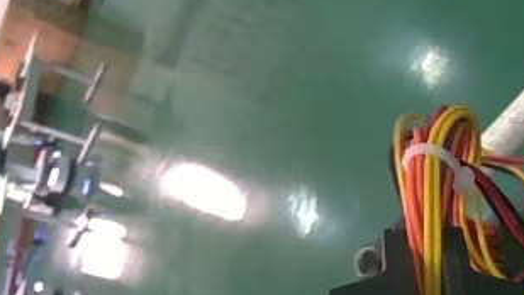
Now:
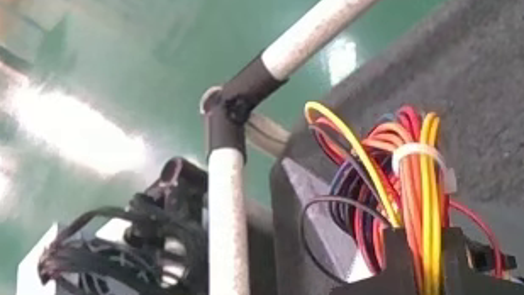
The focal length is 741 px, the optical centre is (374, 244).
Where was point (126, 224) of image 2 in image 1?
out of view
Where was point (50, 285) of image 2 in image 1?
out of view
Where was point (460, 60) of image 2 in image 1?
out of view
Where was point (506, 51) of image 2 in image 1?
out of view
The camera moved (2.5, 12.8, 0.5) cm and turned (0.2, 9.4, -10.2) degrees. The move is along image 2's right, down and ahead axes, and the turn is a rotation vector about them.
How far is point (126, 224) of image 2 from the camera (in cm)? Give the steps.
In image 1: out of view, so can't triangulate
Depth by eye ~ 57.7 cm
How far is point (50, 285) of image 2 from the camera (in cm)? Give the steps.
In image 1: out of view, so can't triangulate
Depth by eye ~ 54.0 cm
